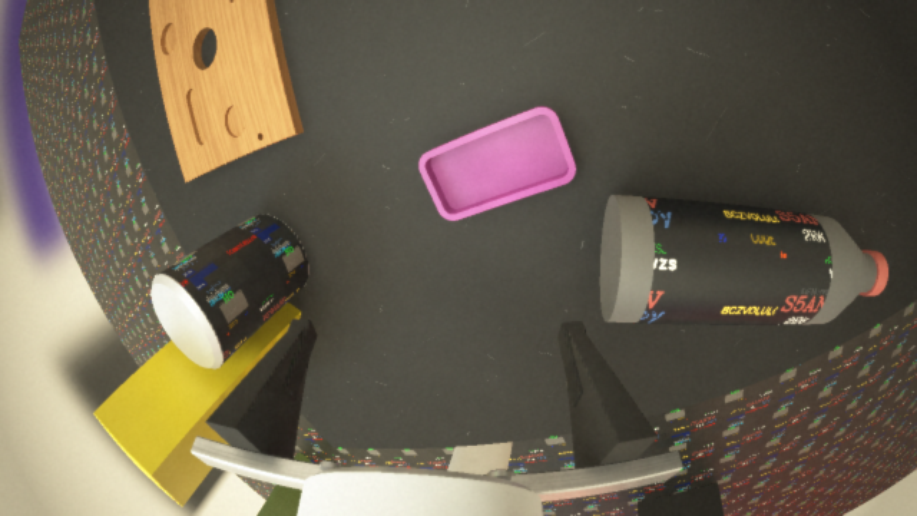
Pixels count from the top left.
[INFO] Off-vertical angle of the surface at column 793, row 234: 32 degrees
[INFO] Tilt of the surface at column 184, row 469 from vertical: 0 degrees
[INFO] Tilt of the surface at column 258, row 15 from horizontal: 0 degrees
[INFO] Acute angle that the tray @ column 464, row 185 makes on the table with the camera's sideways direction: 25 degrees
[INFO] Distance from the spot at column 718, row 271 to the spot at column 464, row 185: 14 cm
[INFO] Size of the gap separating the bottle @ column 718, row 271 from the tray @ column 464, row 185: 2 cm
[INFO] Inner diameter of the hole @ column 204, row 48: 3 cm
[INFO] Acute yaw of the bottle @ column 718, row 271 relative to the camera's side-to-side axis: 4 degrees
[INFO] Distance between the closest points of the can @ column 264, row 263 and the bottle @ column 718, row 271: 21 cm
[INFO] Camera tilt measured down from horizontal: 59 degrees
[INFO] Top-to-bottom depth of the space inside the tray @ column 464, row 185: 1 cm
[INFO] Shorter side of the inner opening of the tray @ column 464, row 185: 4 cm
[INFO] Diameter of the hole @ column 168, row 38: 3 cm
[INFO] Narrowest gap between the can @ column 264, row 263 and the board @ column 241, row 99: 5 cm
